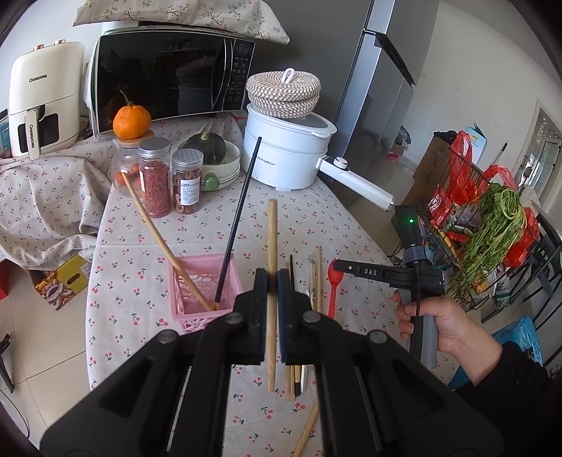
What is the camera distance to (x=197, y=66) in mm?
436

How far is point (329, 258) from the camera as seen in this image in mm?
414

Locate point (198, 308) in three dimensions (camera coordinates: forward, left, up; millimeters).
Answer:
(275, 103, -124)

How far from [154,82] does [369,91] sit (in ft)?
1.95

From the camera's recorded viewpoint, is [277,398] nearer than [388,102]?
Yes

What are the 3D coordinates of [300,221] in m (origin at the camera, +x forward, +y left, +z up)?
(0.479, -0.064, -0.002)

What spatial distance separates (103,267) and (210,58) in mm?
549

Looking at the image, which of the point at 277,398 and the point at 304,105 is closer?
the point at 277,398

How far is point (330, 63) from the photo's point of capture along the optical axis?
21.00 inches

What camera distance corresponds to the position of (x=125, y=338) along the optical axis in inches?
8.28

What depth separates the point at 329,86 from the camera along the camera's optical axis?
572mm

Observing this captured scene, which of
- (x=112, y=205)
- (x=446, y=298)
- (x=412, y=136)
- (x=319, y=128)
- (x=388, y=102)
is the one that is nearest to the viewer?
(x=446, y=298)

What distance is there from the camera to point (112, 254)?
293 millimetres

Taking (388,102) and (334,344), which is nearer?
(334,344)

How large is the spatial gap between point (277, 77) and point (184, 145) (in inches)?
10.77

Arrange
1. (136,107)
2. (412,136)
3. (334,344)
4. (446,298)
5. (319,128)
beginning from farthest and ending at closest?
(412,136)
(319,128)
(136,107)
(446,298)
(334,344)

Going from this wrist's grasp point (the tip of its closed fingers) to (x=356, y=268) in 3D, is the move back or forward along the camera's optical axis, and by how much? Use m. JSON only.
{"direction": "forward", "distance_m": 0.122}

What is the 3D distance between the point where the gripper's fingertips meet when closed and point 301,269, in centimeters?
26.2

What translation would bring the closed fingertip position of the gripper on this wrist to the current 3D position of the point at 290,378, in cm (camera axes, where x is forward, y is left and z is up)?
(9.6, -2.5, -17.0)

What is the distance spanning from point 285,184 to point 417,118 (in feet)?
8.56

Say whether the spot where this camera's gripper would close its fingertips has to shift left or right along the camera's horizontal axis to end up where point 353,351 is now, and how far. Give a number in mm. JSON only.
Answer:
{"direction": "right", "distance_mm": 30}

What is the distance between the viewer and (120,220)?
0.35m

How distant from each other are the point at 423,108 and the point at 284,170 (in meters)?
2.64

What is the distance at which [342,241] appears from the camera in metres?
0.46

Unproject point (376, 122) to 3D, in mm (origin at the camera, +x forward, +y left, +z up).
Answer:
(704, -404, 379)

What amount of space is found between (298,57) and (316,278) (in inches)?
27.78

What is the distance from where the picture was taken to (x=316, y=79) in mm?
403
